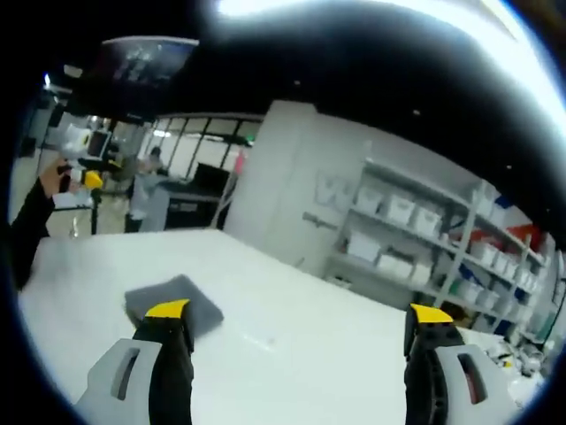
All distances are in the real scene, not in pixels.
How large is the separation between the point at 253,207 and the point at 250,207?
1.75 inches

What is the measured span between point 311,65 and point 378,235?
2.410 m

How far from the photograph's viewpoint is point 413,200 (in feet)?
7.397

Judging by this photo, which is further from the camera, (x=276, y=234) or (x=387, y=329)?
(x=276, y=234)

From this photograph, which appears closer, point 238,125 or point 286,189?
point 286,189

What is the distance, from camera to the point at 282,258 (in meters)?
2.798

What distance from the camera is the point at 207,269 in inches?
24.77

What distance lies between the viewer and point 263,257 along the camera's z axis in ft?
3.290

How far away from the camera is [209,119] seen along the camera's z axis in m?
3.822

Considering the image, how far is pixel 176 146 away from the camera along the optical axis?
4073mm

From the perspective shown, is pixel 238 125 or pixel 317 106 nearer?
pixel 317 106

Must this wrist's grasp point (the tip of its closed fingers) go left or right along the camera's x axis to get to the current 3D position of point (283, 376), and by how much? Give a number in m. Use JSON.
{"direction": "left", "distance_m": 0.038}

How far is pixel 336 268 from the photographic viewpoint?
2544mm

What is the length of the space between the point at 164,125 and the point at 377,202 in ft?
20.031

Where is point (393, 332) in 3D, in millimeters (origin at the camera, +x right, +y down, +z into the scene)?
(392, 449, 587)

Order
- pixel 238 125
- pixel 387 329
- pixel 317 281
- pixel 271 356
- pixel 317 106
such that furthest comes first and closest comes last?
pixel 238 125 → pixel 317 106 → pixel 317 281 → pixel 387 329 → pixel 271 356

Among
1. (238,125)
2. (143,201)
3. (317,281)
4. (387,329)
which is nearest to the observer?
(387,329)

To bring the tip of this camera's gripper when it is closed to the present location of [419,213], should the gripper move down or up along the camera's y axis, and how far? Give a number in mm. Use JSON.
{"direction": "up", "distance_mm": 134}

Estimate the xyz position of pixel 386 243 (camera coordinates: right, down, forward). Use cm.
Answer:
(127.0, 31.7, 239.7)

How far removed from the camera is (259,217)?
282.7cm

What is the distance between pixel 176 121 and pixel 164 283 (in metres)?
5.770

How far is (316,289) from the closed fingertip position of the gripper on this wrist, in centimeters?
74.5

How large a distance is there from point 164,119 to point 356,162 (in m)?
5.831

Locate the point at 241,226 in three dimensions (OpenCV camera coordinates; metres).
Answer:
(-0.852, 0.079, 2.887)

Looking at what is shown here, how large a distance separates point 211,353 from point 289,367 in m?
0.174

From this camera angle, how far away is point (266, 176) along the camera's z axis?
2.771 meters

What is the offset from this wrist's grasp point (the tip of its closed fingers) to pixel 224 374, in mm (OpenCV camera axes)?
(-149, 238, 124)
